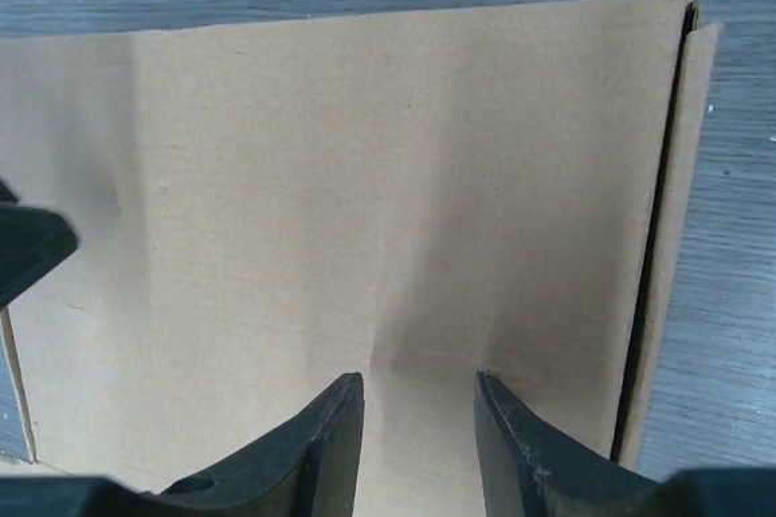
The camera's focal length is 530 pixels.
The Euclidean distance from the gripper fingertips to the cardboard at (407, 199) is 5.1 cm.
